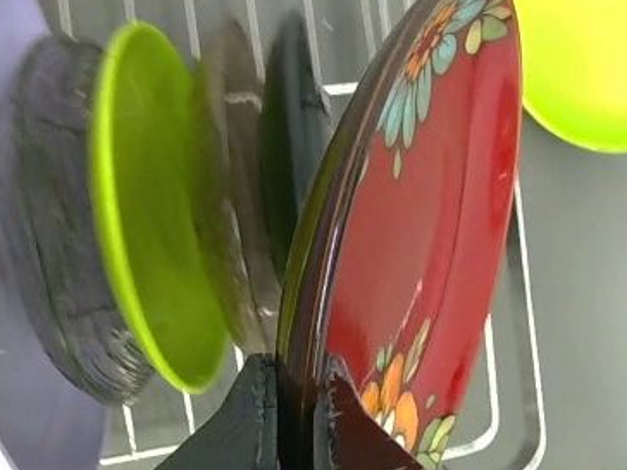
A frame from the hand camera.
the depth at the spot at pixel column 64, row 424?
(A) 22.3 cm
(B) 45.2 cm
A
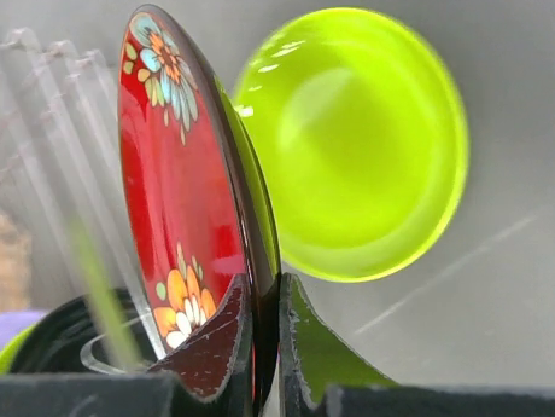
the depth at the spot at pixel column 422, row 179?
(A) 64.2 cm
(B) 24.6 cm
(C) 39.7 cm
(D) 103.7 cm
B
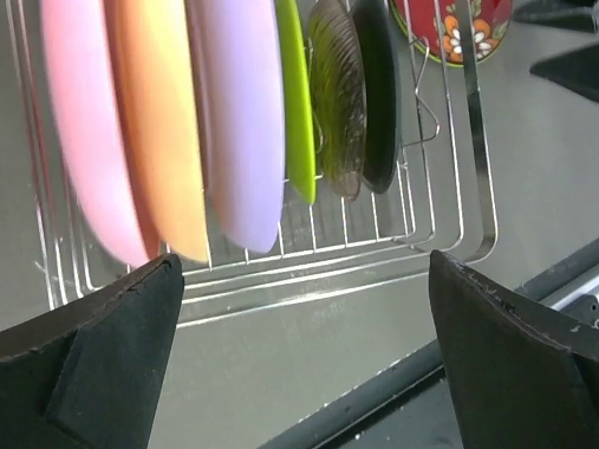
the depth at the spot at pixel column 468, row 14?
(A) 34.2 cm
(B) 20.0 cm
A
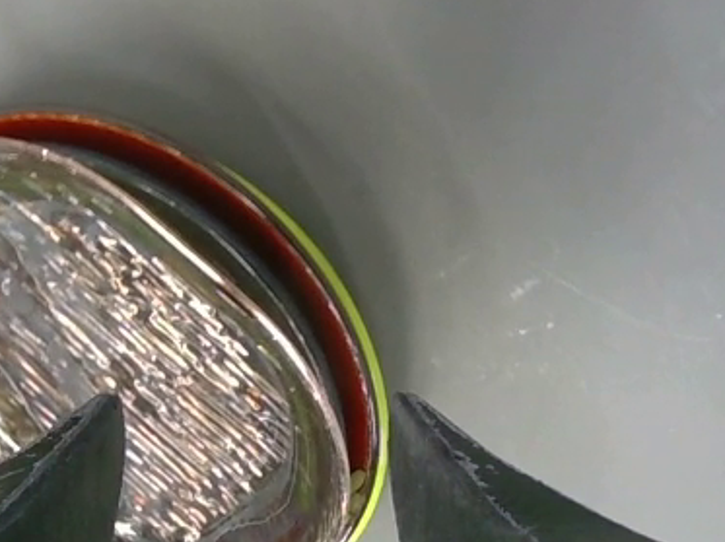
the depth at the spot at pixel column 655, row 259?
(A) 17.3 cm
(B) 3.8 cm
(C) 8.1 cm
A
